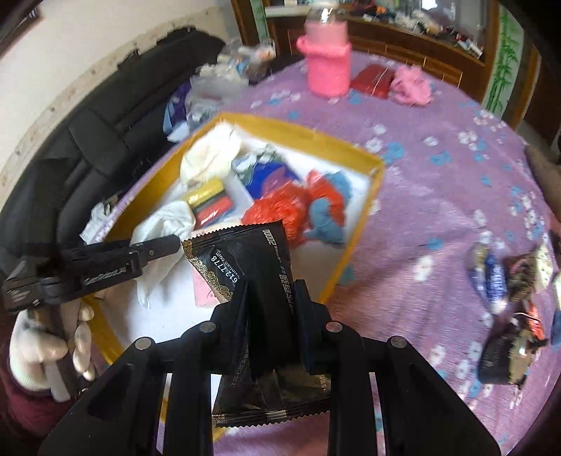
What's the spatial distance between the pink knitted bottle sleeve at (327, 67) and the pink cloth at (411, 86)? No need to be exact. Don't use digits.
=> Seventeen centimetres
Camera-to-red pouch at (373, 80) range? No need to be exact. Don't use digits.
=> Thirty centimetres
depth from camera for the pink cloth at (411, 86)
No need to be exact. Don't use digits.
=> Twenty-seven centimetres
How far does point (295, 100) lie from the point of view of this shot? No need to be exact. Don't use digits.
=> Thirty-one centimetres
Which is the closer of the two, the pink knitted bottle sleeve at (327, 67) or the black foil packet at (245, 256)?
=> The black foil packet
